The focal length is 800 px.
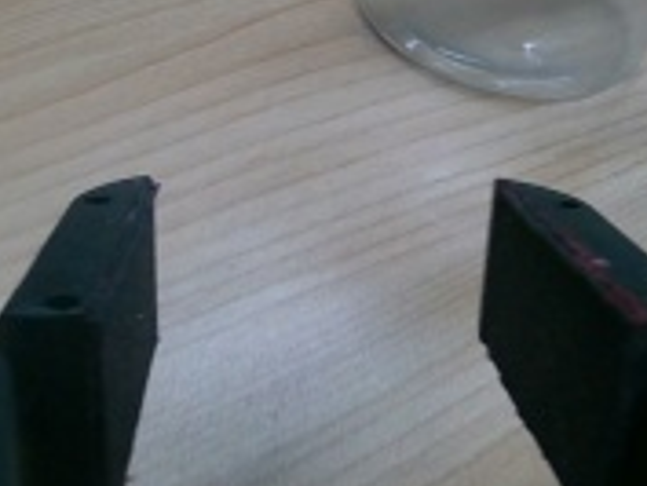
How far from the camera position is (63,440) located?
7.4cm

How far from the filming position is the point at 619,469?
8.4 centimetres

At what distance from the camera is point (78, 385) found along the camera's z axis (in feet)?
0.237

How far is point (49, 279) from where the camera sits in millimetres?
75

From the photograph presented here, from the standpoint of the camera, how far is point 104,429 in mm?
75

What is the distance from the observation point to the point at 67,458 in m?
0.075
